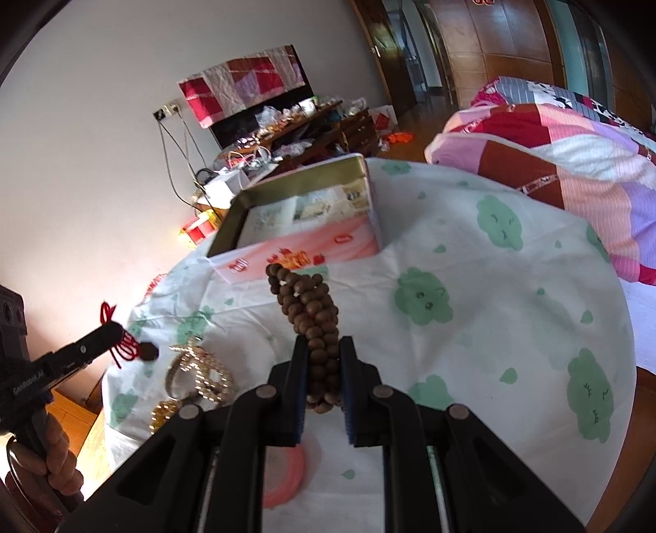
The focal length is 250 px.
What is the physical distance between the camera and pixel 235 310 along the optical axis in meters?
0.265

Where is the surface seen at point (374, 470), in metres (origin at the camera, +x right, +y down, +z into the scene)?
(0.033, 0.117, 0.119)

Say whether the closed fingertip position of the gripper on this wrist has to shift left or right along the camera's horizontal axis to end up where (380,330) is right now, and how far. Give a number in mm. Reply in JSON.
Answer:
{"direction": "right", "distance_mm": 46}

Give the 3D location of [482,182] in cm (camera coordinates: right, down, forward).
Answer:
(20.1, -12.0, 24.7)

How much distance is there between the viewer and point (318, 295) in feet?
0.418

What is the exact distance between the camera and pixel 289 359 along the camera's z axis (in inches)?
7.86

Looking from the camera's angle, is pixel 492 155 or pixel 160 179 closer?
pixel 492 155

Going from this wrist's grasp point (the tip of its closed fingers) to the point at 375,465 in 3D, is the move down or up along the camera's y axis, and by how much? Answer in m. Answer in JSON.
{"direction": "down", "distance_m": 0.078}

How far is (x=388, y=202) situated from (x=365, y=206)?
0.095 ft

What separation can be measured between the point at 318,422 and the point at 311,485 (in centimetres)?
4.7

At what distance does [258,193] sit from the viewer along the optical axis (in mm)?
366

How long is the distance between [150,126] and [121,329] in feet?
4.995

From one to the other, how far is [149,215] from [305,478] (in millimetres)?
1560

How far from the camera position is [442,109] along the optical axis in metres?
2.489

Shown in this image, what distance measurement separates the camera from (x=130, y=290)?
1.234 m

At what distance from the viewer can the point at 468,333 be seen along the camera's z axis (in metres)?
0.156

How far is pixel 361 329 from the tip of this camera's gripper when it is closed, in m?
0.074

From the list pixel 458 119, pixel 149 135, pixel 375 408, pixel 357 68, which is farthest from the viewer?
pixel 357 68

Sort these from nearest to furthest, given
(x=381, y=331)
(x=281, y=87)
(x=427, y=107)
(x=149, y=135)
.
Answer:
1. (x=381, y=331)
2. (x=149, y=135)
3. (x=281, y=87)
4. (x=427, y=107)

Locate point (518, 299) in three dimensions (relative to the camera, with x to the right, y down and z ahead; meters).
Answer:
(0.156, 0.015, 0.151)

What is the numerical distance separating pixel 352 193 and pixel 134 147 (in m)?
1.444

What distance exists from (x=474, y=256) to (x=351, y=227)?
4.65 inches

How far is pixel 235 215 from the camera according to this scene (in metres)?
0.347

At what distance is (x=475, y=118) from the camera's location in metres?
0.563

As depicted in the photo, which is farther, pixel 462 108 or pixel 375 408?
pixel 462 108

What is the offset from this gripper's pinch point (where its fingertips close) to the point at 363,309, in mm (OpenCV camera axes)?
(35, -11, 79)

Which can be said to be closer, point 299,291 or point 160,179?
point 299,291
